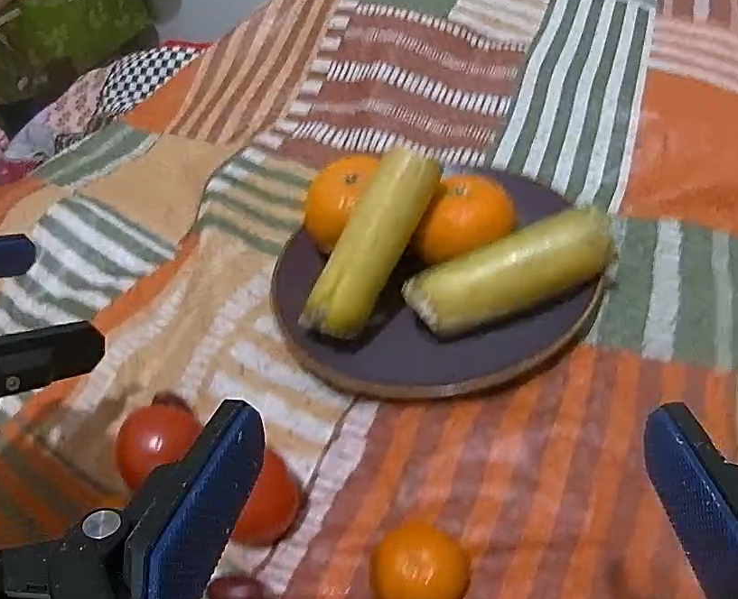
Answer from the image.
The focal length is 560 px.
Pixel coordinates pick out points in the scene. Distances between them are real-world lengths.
What's the straight distance from the spot at x=715, y=562 over to the spot at x=581, y=336?
Answer:
217 mm
In terms of distance from the camera, does the spot at x=714, y=283 exceed the spot at x=596, y=51? (Y/N)
Answer:
N
For the spot at x=36, y=72 and the spot at x=729, y=296, whose distance to the camera is larger?
Answer:
The spot at x=36, y=72
I need to know which is nearer the camera, the spot at x=4, y=17 or the spot at x=581, y=336.
Answer:
The spot at x=581, y=336
